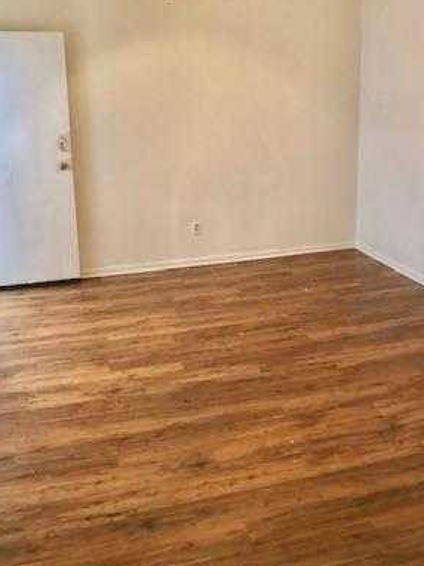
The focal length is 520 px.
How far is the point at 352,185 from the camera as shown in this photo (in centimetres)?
470

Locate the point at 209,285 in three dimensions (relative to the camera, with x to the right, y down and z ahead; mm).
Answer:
(-16, 2, 4105)

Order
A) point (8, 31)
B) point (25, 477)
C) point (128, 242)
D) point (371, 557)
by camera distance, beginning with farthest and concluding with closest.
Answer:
point (128, 242)
point (8, 31)
point (25, 477)
point (371, 557)

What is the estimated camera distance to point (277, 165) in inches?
175

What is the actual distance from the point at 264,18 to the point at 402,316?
102 inches

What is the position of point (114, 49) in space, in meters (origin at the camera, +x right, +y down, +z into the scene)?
(-0.76, -1.83, 3.85)

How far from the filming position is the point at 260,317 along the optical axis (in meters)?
3.52

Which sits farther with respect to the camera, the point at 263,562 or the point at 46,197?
the point at 46,197

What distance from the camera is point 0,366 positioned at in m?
3.04

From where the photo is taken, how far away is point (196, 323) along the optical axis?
11.4 feet

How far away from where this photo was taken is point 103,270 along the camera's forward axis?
173 inches

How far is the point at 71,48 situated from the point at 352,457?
133 inches

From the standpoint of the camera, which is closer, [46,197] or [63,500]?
[63,500]

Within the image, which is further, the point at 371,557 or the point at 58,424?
the point at 58,424

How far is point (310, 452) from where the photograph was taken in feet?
7.48

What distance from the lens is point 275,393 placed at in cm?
269

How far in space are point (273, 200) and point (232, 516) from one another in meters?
3.03

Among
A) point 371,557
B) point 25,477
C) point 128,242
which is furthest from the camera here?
point 128,242

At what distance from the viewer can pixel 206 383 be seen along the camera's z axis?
2.81 m

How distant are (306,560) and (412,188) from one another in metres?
2.98

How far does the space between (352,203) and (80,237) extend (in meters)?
2.46

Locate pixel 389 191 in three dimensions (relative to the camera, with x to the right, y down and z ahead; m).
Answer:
(1.49, -0.77, 4.27)

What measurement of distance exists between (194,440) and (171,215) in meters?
2.37
